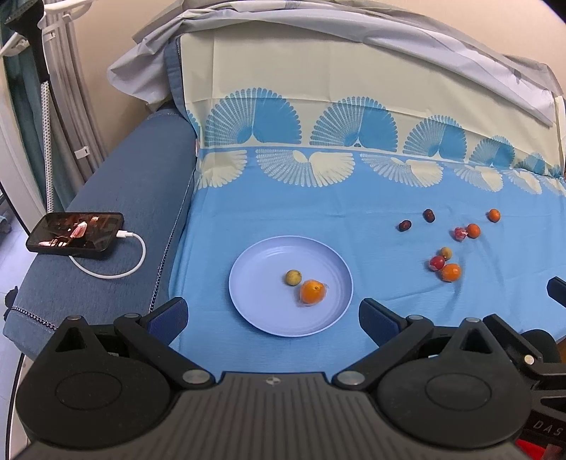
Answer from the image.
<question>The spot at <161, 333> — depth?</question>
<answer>Approx. 10.5 cm.</answer>
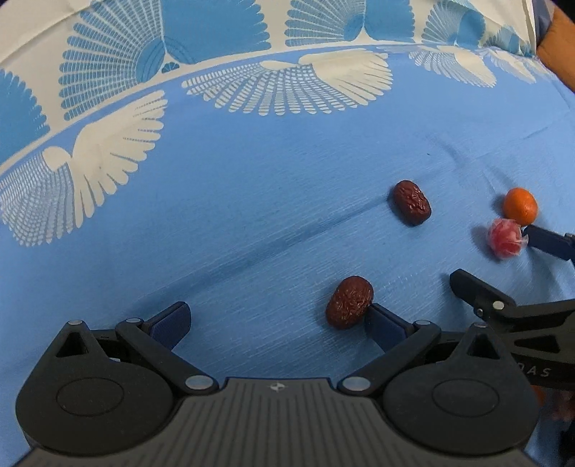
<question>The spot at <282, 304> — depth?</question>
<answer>Approx. 15.2 cm.</answer>
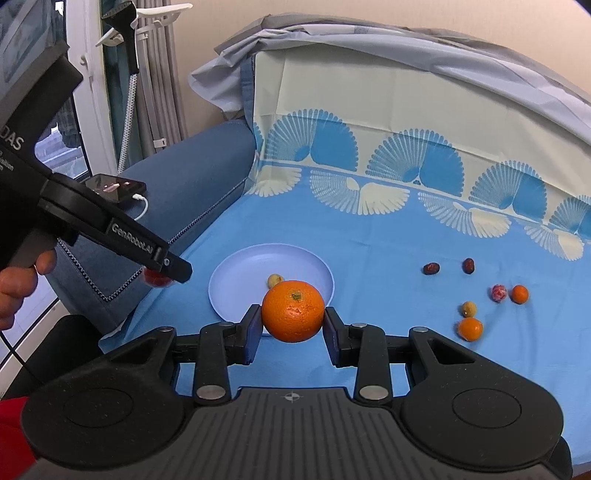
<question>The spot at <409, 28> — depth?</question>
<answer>Approx. 55.4 cm.</answer>
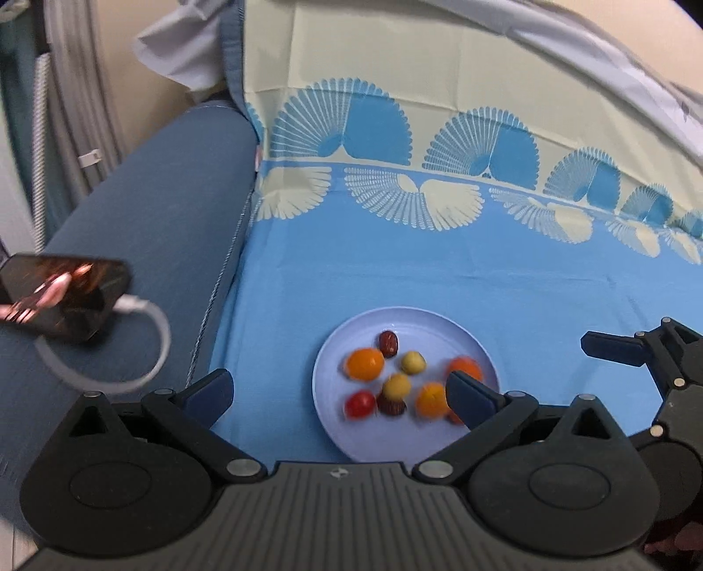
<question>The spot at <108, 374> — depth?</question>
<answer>Approx. 17.2 cm.</answer>
